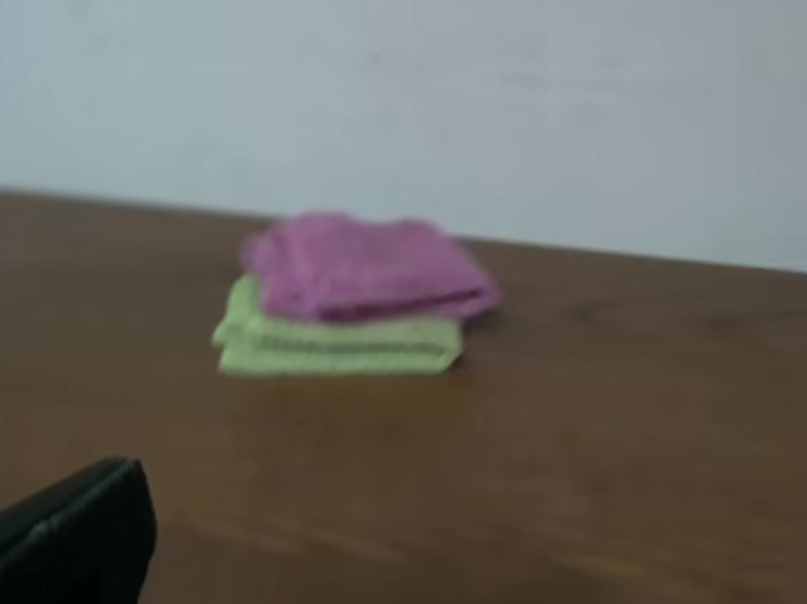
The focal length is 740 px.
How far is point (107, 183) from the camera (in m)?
0.744
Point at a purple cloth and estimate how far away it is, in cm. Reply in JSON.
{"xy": [348, 271], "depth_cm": 49.2}
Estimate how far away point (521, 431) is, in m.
0.473
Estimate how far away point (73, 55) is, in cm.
68.7
